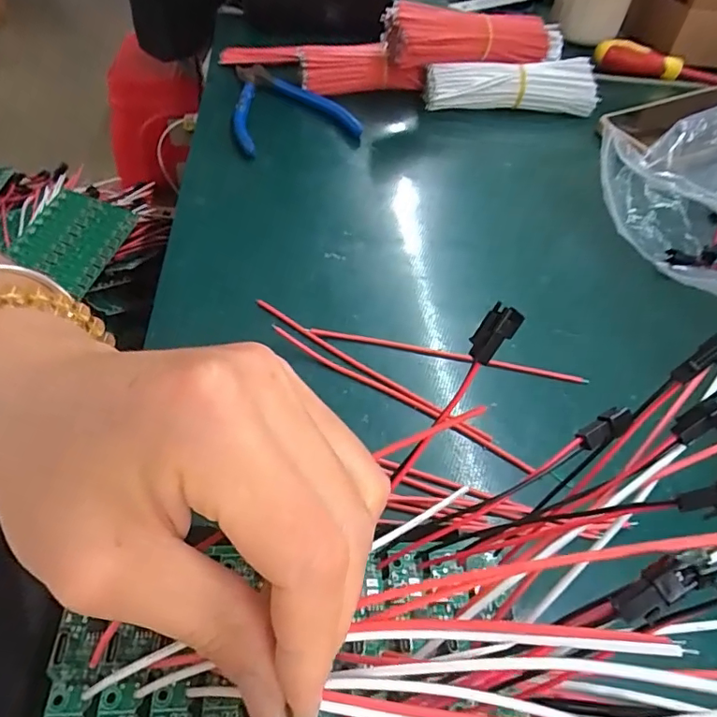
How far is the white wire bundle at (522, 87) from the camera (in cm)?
45.0
